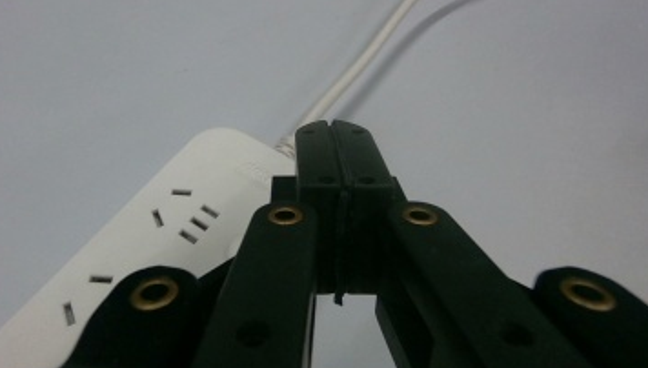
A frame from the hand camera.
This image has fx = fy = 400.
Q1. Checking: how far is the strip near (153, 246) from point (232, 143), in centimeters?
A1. Somewhere around 5.5 cm.

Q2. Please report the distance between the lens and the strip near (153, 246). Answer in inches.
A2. 5.5 in or so.

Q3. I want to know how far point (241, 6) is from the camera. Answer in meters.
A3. About 0.275 m from the camera.

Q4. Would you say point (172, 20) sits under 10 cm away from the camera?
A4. no

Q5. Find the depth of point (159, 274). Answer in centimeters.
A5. It's 6.5 cm away.

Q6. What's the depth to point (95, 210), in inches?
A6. 7.0 in or so.

